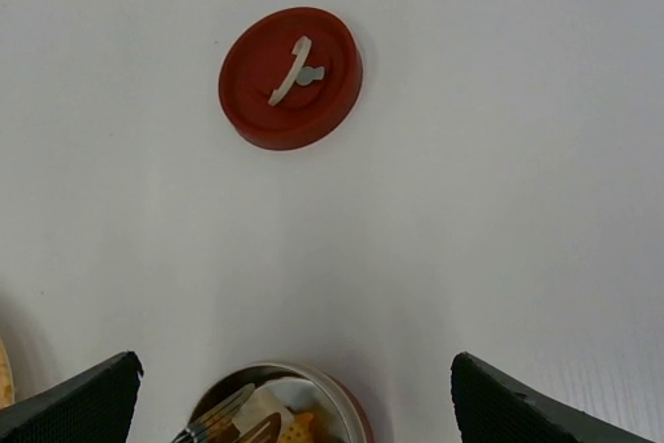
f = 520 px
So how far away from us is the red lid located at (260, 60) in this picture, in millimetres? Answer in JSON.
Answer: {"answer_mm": 410}
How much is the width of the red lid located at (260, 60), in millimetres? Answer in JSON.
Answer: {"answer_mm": 110}
